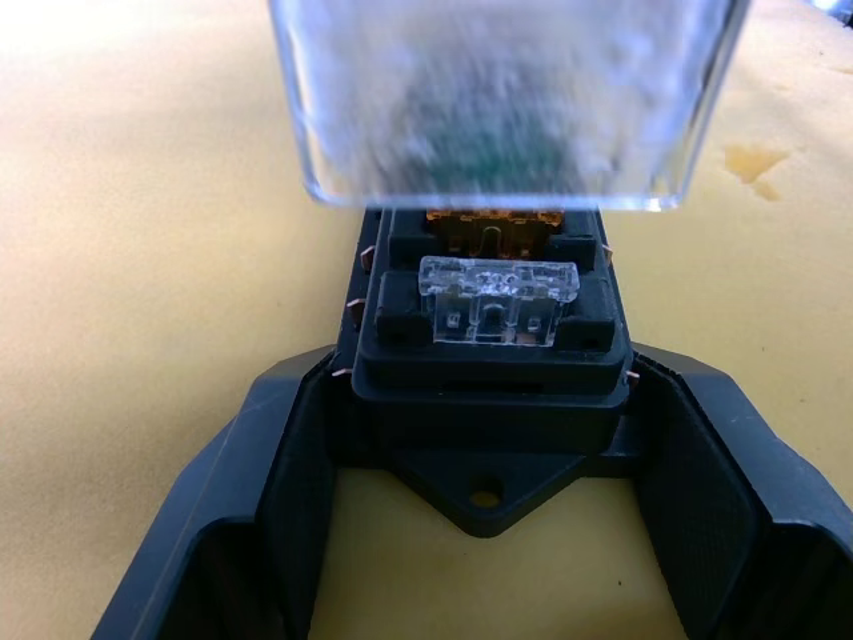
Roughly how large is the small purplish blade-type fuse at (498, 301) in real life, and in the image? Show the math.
Real size ≈ 2.1 cm
Opposite edges: (422, 298), (569, 305)
Apparent size = √((569 − 422)² + (305 − 298)²) = 147 px
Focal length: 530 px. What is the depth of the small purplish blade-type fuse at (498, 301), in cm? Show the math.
Depth = focal length × real size / apparent size = 530 × 2.1 / 147 = 7.6 cm
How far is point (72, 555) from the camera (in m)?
0.081
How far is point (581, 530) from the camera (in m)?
0.087
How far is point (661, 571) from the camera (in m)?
0.083
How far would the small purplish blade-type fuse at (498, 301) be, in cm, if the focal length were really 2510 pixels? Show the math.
Depth = focal length × real size / apparent size = 2510 × 2.1 / 147 = 35.9 cm
